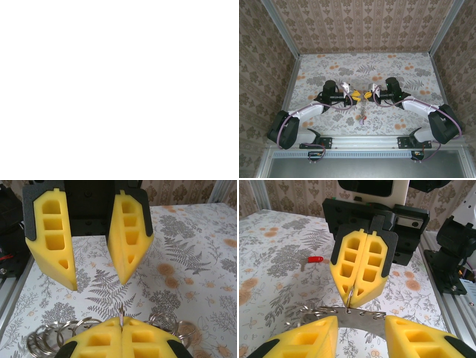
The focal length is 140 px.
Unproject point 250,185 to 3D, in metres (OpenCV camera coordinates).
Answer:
(-0.479, -0.368, 0.632)

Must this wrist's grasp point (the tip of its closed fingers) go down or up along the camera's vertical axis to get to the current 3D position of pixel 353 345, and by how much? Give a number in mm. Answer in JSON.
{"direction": "down", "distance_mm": 97}

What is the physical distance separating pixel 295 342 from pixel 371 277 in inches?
2.95

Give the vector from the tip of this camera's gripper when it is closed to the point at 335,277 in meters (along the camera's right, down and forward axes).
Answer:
(-0.021, -0.027, 0.025)

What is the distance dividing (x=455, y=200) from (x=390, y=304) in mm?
562

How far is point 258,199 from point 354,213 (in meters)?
0.765

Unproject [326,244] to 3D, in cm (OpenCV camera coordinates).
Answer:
(-10.7, -8.1, 48.6)

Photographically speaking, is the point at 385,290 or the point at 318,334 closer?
the point at 318,334

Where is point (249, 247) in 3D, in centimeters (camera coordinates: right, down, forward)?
(-33.0, -6.6, 43.2)

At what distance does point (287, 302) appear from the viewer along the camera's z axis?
0.298m

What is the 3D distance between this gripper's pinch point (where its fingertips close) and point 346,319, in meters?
0.031

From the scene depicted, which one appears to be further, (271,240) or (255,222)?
(255,222)

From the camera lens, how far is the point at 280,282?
1.107ft

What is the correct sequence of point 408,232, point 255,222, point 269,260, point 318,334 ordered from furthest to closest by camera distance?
1. point 255,222
2. point 269,260
3. point 408,232
4. point 318,334

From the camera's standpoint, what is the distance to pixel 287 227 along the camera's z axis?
0.557 m

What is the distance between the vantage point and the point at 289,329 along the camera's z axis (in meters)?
0.255

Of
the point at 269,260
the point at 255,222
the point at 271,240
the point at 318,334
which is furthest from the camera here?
the point at 255,222

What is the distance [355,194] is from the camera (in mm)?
138

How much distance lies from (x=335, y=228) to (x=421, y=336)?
132 millimetres

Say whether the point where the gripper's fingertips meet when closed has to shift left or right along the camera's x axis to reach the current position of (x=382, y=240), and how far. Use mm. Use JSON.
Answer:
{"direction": "right", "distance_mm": 18}

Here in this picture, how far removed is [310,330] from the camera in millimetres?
72

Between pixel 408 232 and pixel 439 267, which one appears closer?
pixel 408 232

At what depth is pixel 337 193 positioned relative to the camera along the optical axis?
0.639 m

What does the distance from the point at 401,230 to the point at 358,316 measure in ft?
0.318

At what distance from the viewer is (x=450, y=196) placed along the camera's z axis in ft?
1.932

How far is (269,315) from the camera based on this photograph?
27.2 cm

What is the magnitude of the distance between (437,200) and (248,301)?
0.732 m
